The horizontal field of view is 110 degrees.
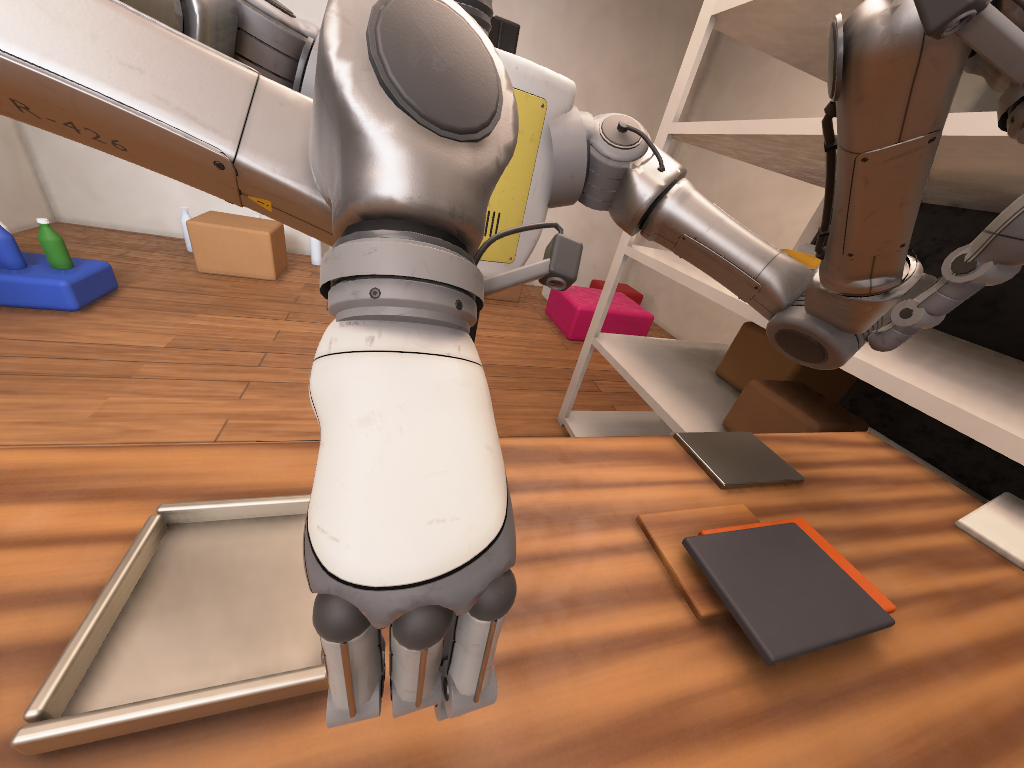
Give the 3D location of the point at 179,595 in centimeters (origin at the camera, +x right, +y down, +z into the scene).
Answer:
(-21.6, 13.8, 23.4)

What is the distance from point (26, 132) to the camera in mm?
2316

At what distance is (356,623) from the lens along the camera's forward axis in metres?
0.100

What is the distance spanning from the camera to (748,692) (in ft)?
0.857

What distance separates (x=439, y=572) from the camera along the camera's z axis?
10.5 centimetres

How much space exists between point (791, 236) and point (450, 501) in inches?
123.79

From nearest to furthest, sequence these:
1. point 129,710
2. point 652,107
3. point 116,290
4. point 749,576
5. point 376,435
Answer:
point 376,435
point 129,710
point 749,576
point 116,290
point 652,107

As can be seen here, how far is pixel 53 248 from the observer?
5.493ft

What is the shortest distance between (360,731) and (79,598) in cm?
19.7

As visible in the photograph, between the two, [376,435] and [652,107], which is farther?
[652,107]

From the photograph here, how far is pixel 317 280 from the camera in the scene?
8.823 feet

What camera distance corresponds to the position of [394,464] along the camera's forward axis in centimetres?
11.2

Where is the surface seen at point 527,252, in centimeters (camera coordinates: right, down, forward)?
(2.5, -21.5, 58.6)

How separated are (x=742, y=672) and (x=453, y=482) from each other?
12.23 inches

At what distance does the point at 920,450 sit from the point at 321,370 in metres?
1.867

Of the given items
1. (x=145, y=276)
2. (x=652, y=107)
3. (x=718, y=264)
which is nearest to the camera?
(x=718, y=264)

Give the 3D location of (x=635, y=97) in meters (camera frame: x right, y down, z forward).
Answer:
(1.064, -2.469, 3.094)

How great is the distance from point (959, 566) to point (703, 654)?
1.327 ft

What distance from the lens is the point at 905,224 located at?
1.019 ft

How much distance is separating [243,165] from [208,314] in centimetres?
239.3

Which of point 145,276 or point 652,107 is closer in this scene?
point 145,276

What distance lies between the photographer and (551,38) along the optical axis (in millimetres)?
2732

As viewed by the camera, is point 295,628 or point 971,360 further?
point 971,360
